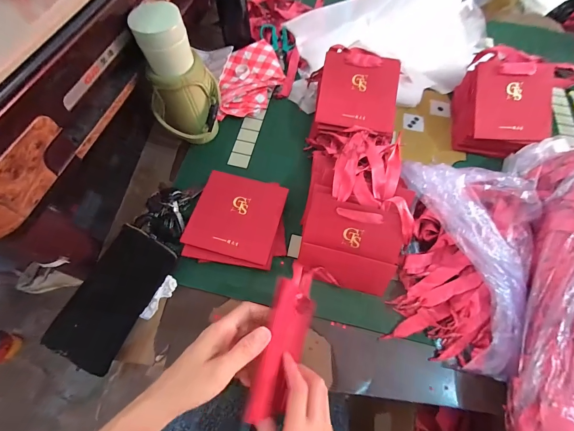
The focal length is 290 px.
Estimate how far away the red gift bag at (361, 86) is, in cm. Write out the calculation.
Opposite edges: (336, 46), (336, 130)
Actual size ≈ 15.5 cm
Size in pixels = 130 − 46 = 84 px
Distance from the camera = focal length × actual size / size in pixels = 290 × 15.5 / 84 = 53.5 cm
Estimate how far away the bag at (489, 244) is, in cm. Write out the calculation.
Opposite edges: (438, 164), (506, 381)
Actual size ≈ 33.7 cm
Size in pixels = √((506 − 438)² + (381 − 164)²) = 227 px
Distance from the camera = focal length × actual size / size in pixels = 290 × 33.7 / 227 = 43.1 cm
